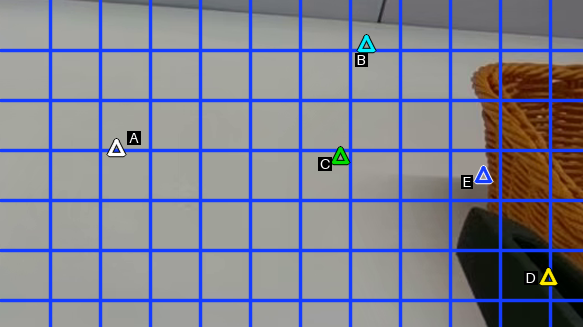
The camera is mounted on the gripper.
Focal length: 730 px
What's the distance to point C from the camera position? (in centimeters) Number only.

55.8

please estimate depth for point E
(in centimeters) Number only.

57.1

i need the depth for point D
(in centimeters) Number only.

11.4

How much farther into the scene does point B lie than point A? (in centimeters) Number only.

22.1

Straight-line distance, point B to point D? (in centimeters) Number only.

63.4

